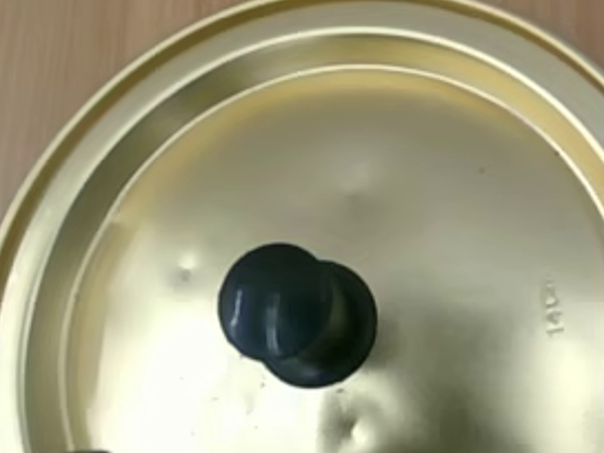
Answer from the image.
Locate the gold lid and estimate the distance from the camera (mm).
column 396, row 178, 195 mm
